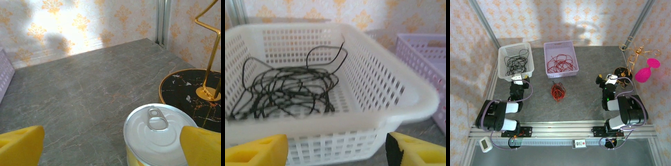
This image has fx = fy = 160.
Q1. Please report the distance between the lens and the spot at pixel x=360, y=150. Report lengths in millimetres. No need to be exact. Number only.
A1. 183

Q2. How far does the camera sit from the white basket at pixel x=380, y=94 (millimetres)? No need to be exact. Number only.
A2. 218

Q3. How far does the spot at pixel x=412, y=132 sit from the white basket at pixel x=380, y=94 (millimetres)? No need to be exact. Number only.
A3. 98

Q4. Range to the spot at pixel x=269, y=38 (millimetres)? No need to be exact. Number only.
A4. 377

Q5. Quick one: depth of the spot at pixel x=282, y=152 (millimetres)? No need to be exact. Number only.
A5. 87

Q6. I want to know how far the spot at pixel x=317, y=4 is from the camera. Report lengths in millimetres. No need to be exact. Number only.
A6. 444

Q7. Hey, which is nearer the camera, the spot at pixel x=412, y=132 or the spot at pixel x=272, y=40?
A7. spot at pixel x=412, y=132

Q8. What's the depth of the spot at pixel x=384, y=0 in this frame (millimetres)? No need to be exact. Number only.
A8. 426

